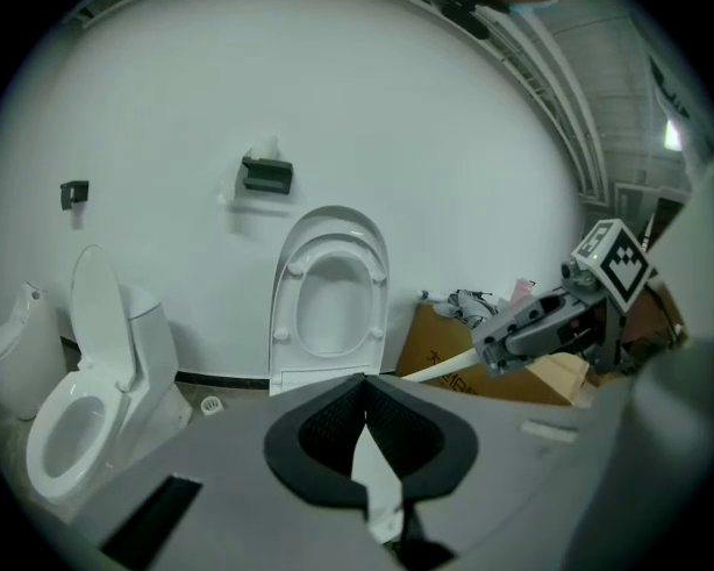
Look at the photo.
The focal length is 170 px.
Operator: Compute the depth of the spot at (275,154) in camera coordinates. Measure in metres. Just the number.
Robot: 0.511
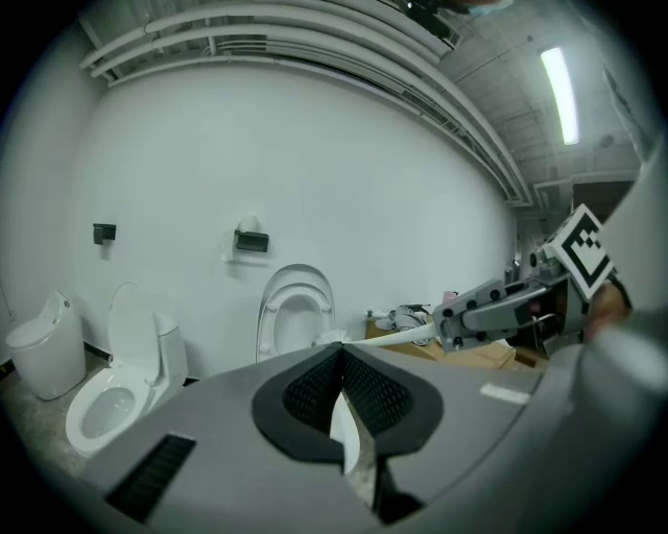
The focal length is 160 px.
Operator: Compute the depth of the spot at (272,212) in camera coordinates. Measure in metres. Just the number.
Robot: 0.863
